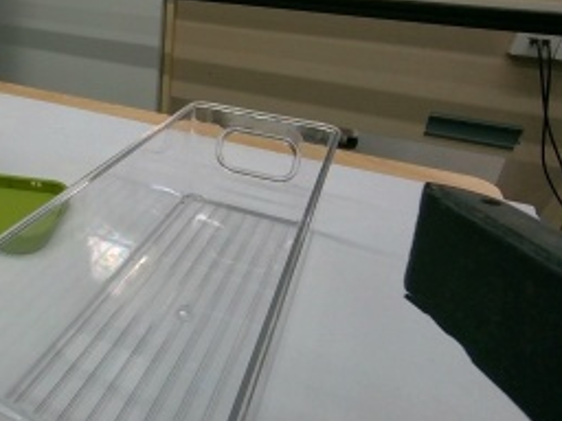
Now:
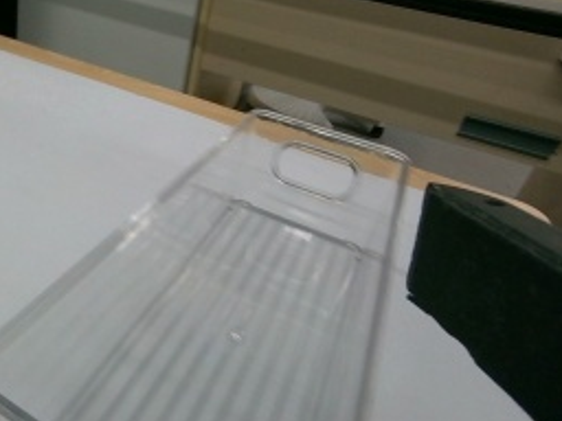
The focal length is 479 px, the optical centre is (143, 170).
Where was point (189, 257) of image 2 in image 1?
[140, 248]
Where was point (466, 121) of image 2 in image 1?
[431, 120]
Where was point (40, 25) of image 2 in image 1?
[11, 69]
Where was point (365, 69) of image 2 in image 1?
[328, 80]
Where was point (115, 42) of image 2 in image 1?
[86, 79]
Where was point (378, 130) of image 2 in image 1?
[353, 141]
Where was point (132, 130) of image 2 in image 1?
[88, 143]
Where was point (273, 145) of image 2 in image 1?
[214, 134]
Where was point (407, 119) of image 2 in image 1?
[375, 124]
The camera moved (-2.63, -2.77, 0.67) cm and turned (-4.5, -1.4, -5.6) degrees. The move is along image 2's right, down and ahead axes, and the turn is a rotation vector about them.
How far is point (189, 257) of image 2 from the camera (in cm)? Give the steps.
Match in image 1: (140, 248)
Lens distortion: small
Corrected for the turn = (140, 248) rotated by (4.5, 1.4, 5.6) degrees = (146, 210)
Disparity in y = 210 - 257 = -47 px
Pixels from centre = 210 - 170 = 40 px
Depth = (focal length * move down - pixels from centre * move ahead) / disparity = (479 * (-2.77) - 40 * 0.67) / (-47) = (-1326.83 - 26.8) / (-47) = -1353.63 / (-47) = 28.8 cm
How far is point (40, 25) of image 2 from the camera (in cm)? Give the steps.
Match in image 1: (11, 69)
Lens distortion: small
Corrected for the turn = (11, 69) rotated by (4.5, 1.4, 5.6) degrees = (33, 18)
Disparity in x = 33 - 40 = -7 px, too small to triangulate
Depth: about 181.9 cm
